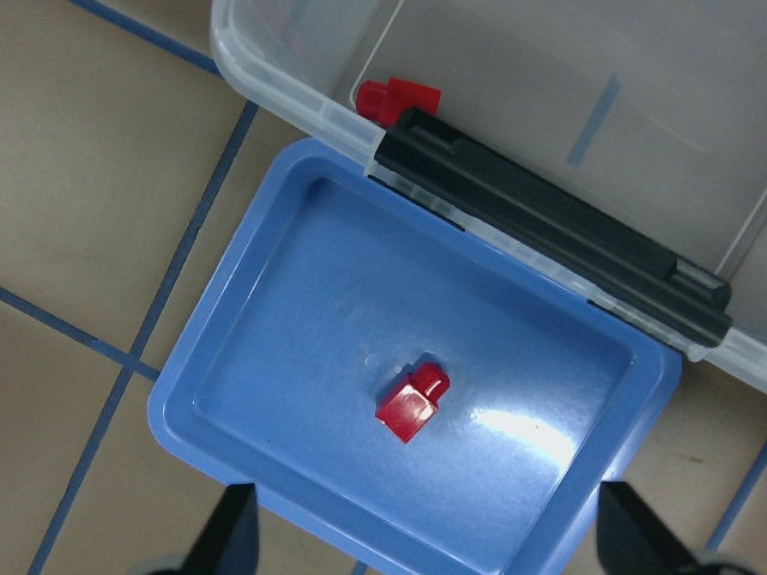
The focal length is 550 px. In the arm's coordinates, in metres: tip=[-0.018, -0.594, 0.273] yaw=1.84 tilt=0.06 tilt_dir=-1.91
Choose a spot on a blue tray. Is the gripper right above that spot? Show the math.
Blue tray: at (342, 286)
Where the gripper would land: (421, 339)
Offset right in the picture ~ -0.062 m
Offset up in the picture ~ 0.041 m
Picture right, in the arm's axes = (cos(yaw), sin(yaw)) = (cos(1.84), sin(1.84)) = (-0.266, 0.964)
Picture up, in the arm's axes = (-sin(yaw), cos(yaw)) = (-0.964, -0.266)
Move = offset right * picture right + offset up * picture up = -0.062 * (-0.266, 0.964) + 0.041 * (-0.964, -0.266) = (-0.023, -0.071) m
Goal = tip + move = (-0.018, -0.594) + (-0.023, -0.071) = (-0.041, -0.665) m
Distance to move = sqrt((-0.023)**2 + (-0.071)**2) = 0.075 m
Lined up (within 0.02 m)? 0.075 >= 0.02, so no
